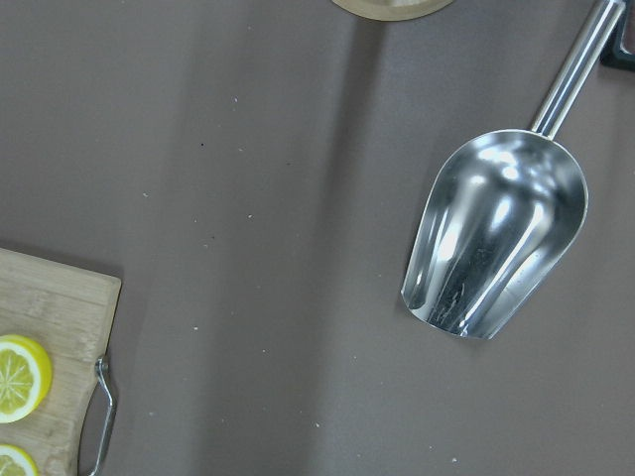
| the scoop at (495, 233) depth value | 31 cm |
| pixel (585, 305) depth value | 33 cm |
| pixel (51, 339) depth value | 35 cm |
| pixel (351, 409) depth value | 34 cm |
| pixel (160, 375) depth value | 36 cm |
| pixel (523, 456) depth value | 33 cm |
